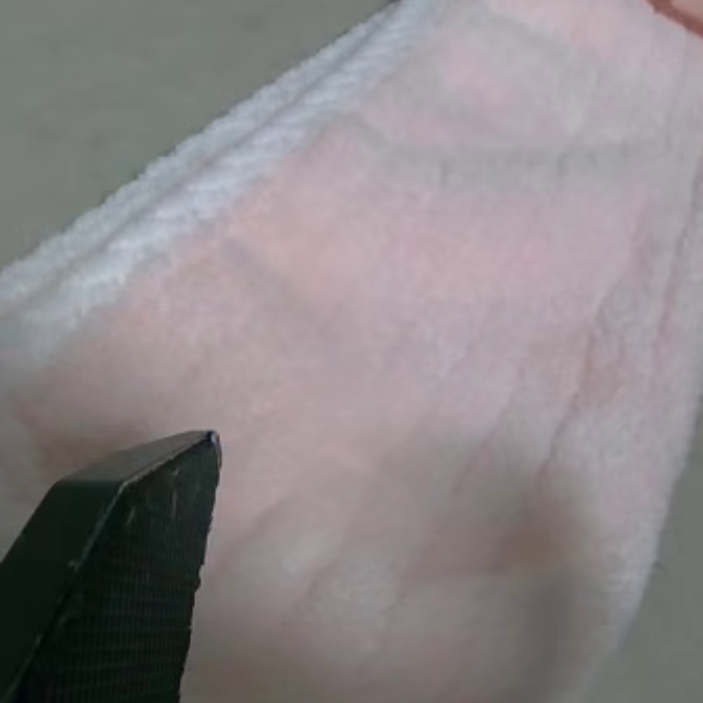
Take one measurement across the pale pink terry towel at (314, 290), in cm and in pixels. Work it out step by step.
Actual span ~ 12.3 cm
Edges: (109, 201), (685, 451)
Span in the image = sqrt((685 - 109)**2 + (451 - 201)**2) = 628 px
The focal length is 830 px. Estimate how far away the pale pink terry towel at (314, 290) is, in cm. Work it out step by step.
Distance = focal length * actual span / span in the image = 830 * 12.3 / 628 = 16.3 cm
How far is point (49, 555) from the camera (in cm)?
6.7
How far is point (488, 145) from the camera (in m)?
0.191
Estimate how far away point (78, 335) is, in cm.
12.4
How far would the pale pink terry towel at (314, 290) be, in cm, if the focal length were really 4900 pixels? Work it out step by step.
Distance = focal length * actual span / span in the image = 4900 * 12.3 / 628 = 96.0 cm
